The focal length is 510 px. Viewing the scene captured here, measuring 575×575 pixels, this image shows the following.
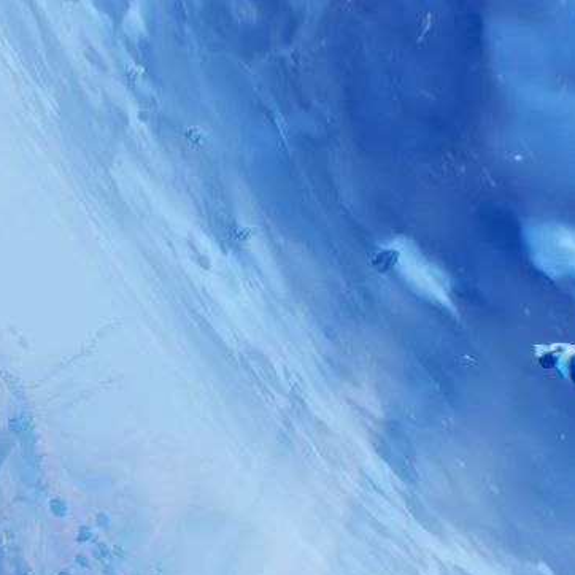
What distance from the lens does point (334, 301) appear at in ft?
47.0

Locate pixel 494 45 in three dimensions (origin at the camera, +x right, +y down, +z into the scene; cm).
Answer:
(256, -301, 699)

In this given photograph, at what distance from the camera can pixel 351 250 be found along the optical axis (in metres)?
12.2

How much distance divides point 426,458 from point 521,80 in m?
11.7

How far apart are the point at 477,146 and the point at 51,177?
39.0m

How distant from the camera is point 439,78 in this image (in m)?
7.86

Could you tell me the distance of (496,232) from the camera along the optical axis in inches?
340

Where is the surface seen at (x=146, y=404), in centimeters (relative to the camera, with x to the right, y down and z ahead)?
(-1667, 1385, 5746)

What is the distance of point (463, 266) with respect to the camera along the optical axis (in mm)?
9661

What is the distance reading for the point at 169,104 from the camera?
15.3 meters

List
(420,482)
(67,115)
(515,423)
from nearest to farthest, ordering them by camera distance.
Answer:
(515,423) → (420,482) → (67,115)

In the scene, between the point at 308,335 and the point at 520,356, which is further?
the point at 308,335

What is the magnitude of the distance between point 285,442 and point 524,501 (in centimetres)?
1831

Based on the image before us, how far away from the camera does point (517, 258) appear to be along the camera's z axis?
339 inches

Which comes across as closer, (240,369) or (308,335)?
(308,335)

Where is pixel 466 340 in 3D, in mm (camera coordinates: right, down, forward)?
(3616, 1148, 10821)

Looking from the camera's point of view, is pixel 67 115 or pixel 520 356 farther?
pixel 67 115

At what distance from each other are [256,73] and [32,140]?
105 feet

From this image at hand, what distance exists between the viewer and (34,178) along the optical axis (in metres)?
48.4

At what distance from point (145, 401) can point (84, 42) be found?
1819 inches

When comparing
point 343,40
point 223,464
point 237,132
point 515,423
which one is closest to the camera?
point 343,40

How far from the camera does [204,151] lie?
50.2 feet

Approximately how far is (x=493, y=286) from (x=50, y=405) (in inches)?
1402
